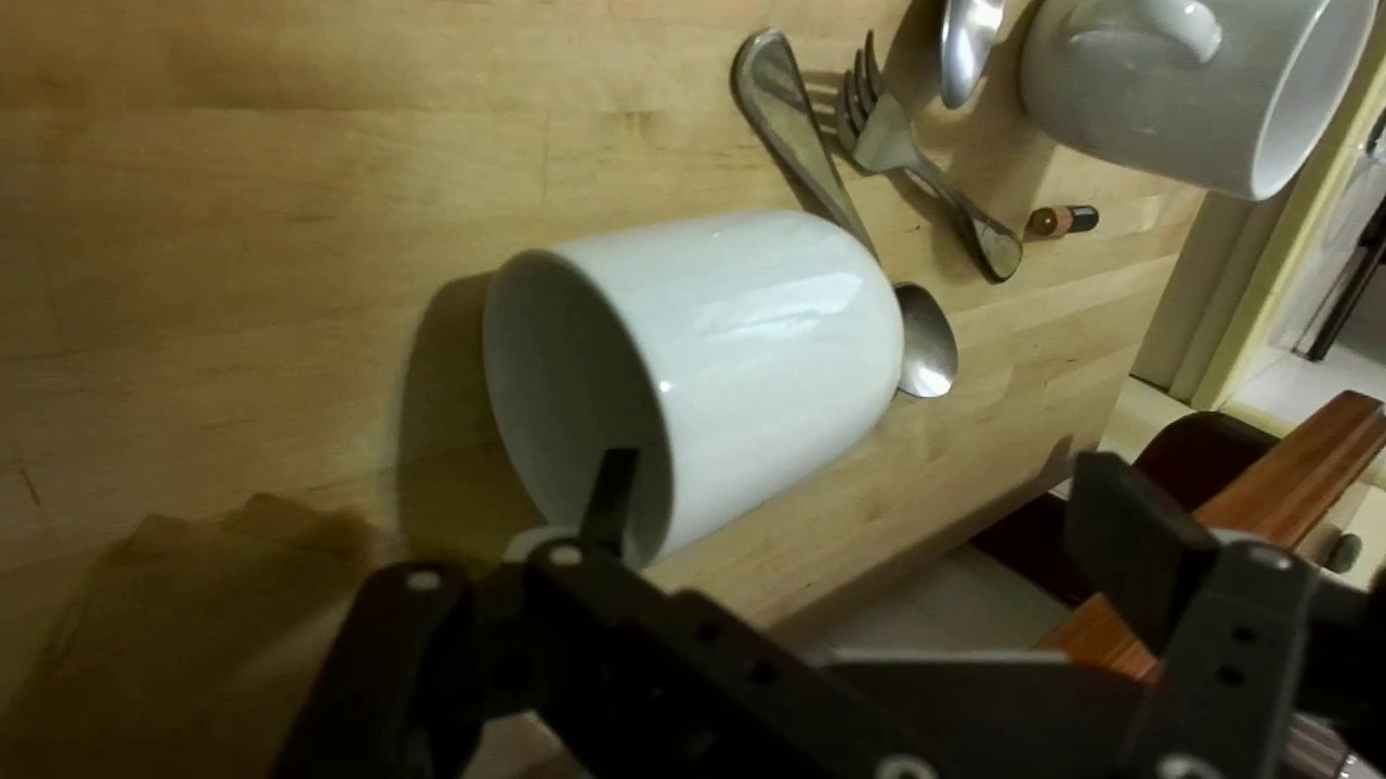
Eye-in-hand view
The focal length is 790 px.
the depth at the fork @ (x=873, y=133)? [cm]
27.9 cm
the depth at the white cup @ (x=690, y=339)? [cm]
17.0 cm
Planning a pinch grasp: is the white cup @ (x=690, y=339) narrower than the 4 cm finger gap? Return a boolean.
false
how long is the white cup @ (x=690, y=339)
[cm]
11.3 cm
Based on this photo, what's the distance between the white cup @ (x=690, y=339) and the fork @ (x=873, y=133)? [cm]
14.8 cm
